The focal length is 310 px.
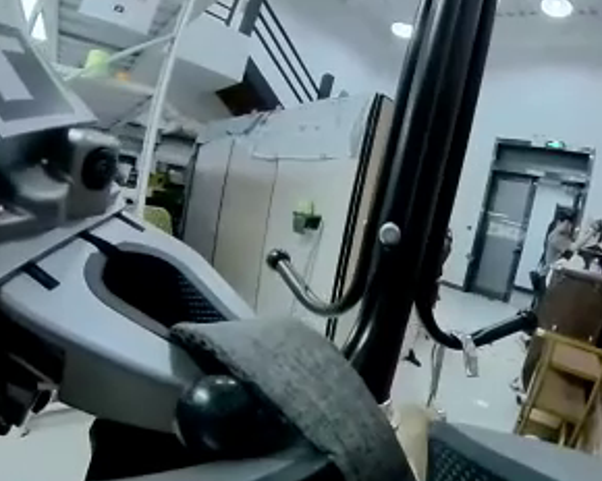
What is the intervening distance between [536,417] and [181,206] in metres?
3.98

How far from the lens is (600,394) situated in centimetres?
86.2

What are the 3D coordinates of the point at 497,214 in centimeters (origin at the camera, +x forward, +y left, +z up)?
(424.1, -300.0, 47.3)

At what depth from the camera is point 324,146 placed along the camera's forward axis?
187.1cm

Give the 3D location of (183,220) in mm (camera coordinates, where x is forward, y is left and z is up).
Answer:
(3788, 1366, 236)

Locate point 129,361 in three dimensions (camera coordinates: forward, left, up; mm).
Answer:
(88, 51, -33)

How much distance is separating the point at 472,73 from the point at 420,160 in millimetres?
68

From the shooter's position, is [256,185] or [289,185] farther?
[256,185]

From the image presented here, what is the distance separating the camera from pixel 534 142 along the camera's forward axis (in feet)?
12.04

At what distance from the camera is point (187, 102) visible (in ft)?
13.32

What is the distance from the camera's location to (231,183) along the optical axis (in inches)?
111.17

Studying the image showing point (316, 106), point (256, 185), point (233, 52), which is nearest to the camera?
point (316, 106)

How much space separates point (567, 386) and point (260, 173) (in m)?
2.42

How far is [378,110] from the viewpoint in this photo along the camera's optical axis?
1616 millimetres

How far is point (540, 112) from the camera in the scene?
3.61 metres

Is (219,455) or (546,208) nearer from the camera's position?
(219,455)

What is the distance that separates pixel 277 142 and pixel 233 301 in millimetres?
2285

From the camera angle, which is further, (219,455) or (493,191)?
(493,191)

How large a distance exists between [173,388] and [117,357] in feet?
0.06

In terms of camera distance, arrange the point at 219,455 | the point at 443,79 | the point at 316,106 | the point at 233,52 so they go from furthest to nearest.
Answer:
the point at 233,52 > the point at 316,106 > the point at 443,79 > the point at 219,455

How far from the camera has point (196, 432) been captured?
0.08 metres

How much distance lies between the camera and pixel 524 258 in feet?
12.63

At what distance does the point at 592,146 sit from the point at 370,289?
16.383ft
